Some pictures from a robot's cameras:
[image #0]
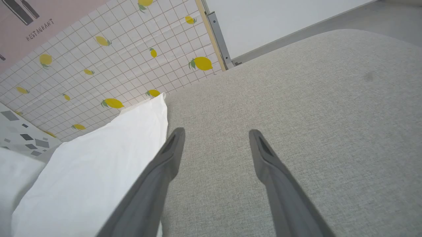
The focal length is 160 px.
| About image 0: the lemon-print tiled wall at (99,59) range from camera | 0.807m |
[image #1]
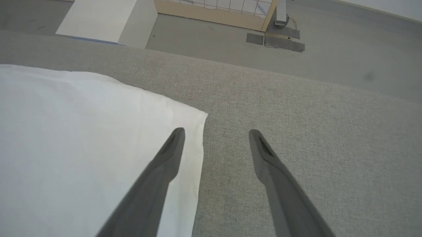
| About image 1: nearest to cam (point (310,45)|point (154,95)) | Point (154,95) |
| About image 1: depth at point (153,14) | 0.671m |
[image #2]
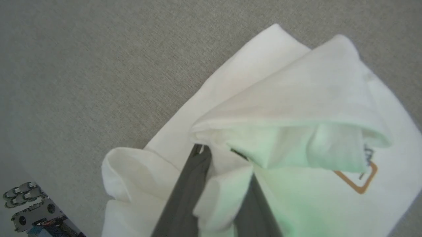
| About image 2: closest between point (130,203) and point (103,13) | Point (130,203) |
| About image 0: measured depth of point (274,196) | 0.071m |
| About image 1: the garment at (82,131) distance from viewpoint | 0.182m |
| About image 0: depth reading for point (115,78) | 0.884m |
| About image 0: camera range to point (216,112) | 0.281m |
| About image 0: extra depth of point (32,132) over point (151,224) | 1.001m |
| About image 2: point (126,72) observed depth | 0.138m |
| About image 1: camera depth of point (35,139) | 0.178m |
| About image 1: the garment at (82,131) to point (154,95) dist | 0.091m |
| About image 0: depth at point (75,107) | 0.973m |
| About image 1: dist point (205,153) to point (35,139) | 0.197m |
